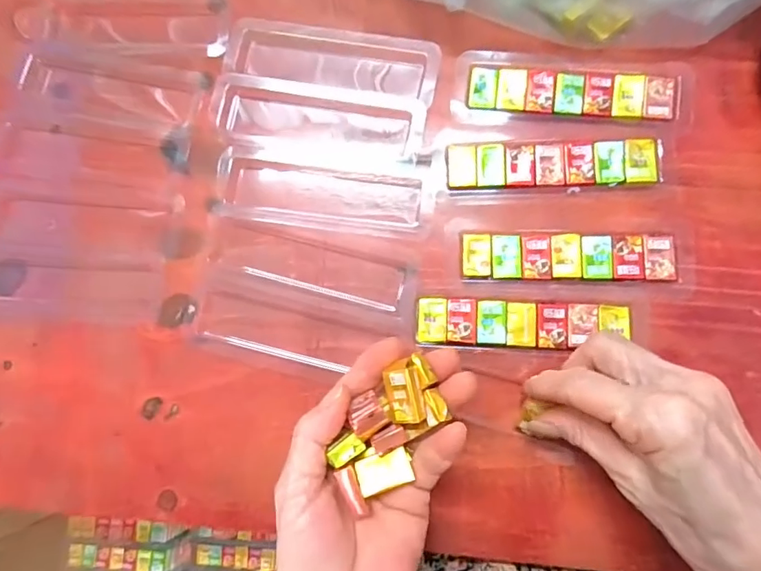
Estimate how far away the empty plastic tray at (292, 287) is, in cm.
29.9
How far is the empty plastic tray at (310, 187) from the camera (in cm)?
30.6
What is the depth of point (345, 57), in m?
0.306
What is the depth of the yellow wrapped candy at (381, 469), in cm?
22.7
